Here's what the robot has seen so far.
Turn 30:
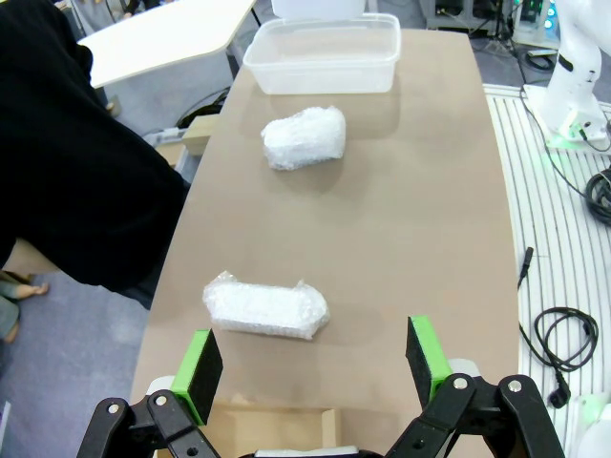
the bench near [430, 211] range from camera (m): 0.548
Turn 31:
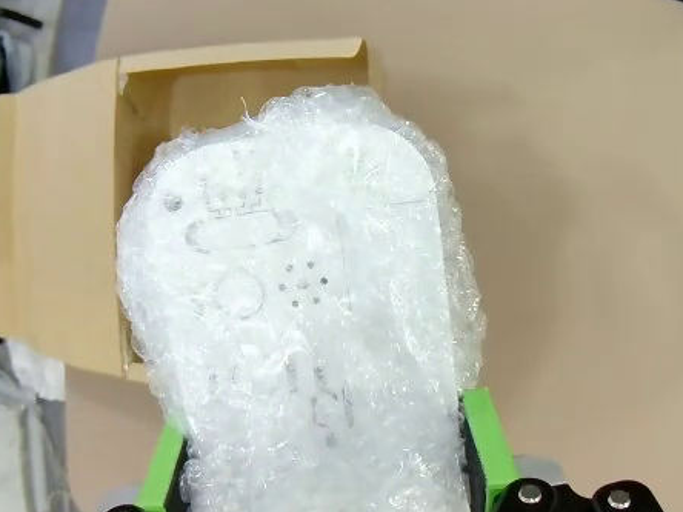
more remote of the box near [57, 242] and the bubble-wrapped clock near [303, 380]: box
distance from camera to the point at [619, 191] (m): 0.402
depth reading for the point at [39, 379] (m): 1.540
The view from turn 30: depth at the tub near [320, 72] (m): 0.649
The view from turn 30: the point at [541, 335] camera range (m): 0.530
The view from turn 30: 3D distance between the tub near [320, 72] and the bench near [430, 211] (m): 0.354
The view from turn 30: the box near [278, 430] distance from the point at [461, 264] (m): 0.366
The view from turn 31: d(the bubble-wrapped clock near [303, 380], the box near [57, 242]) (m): 0.374
